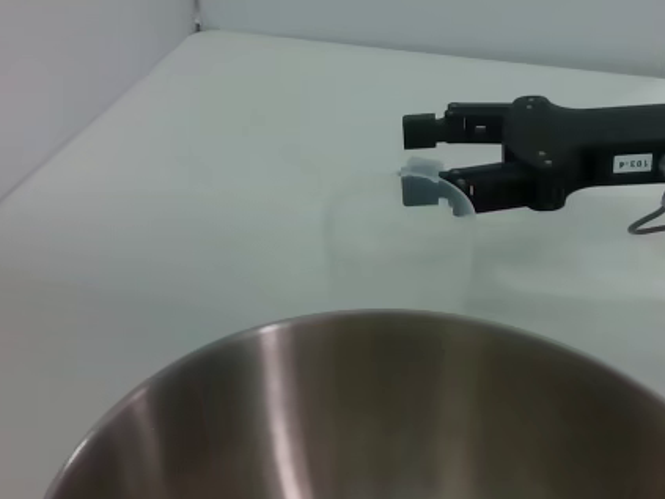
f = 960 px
Operator: Tell me the distance from the camera to point 624,263. (in mm)
Robot: 551mm
Operator: If you stretched a string from point 213,246 straight to point 624,263, how long would it be? (in mm)
Robot: 235mm
Operator: What's the camera's distance to point 99,3? (in mm)
Robot: 672mm
Operator: How far into the scene is point 222,216, counting from the camera? (in mm)
Robot: 588mm
Operator: Is point 239,88 in front of point 213,246, as seen from the camera? Yes or no?
Robot: No
Operator: How far apart are point 222,216 and point 239,88 in real space, point to point? (in mm)
Robot: 188mm
